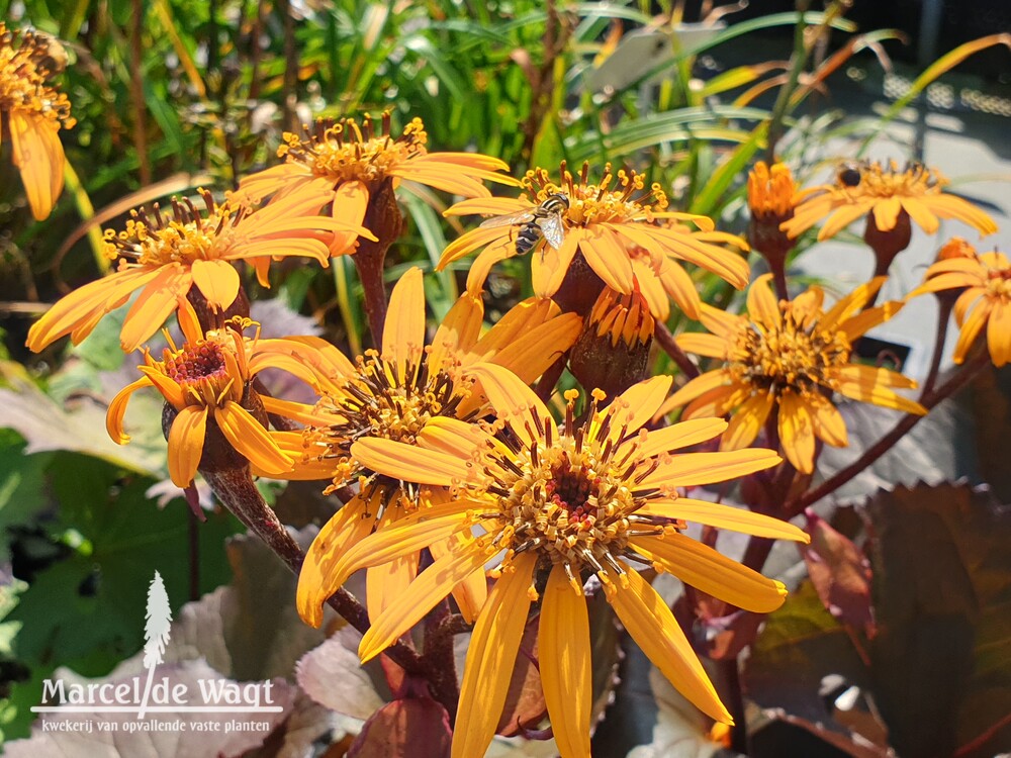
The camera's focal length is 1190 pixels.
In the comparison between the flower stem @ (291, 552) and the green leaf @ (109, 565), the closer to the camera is the flower stem.
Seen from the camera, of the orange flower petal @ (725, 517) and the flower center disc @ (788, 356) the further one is the flower center disc.
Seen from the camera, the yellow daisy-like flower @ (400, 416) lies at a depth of 23 cm.
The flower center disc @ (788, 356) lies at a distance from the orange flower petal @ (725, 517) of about 8 cm.
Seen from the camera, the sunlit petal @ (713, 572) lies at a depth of 20 cm.
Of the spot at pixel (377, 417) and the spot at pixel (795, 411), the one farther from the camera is the spot at pixel (795, 411).
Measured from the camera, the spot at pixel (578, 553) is 21 cm away.
